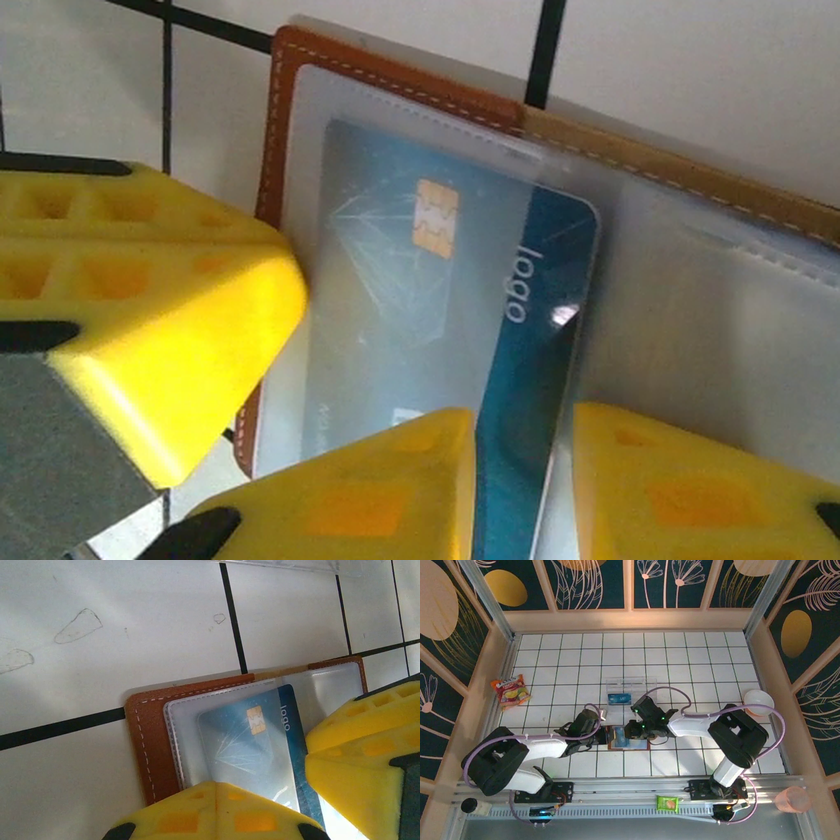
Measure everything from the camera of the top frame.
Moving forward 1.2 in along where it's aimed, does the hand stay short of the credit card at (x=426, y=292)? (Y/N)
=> N
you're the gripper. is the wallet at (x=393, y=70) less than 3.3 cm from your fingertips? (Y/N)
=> N
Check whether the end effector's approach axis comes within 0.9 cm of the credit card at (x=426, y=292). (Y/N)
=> N
